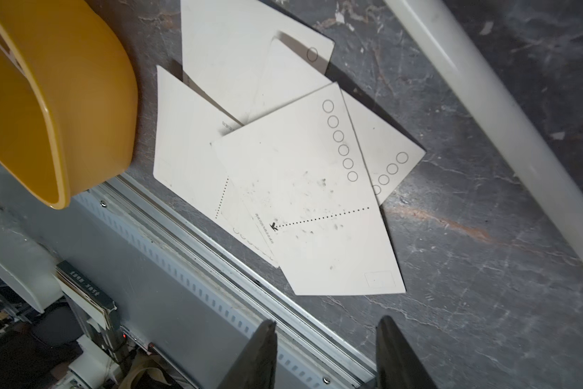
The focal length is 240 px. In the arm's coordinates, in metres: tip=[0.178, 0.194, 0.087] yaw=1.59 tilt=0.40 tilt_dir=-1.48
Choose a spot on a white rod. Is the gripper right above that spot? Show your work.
White rod: pixel (430, 24)
Spot straight below the gripper: (370, 229)
Error right in the picture ≈ 0.018 m
Error up in the picture ≈ 0.103 m
Picture right, in the arm's axes = (cos(yaw), sin(yaw)) = (cos(1.59), sin(1.59)) = (-0.019, 1.000)
Picture up, in the arm's axes = (-sin(yaw), cos(yaw)) = (-1.000, -0.019)
Move = error right × picture right + error up × picture up = 0.018 × (-0.019, 1.000) + 0.103 × (-1.000, -0.019) = (-0.103, 0.016) m
Target = tip + move = (0.178, 0.194) + (-0.103, 0.016) = (0.075, 0.210) m
Distance to move = √((-0.103)² + 0.016²) = 0.104 m
Lined up (within 0.02 m)? 0.104 ≥ 0.02, so no
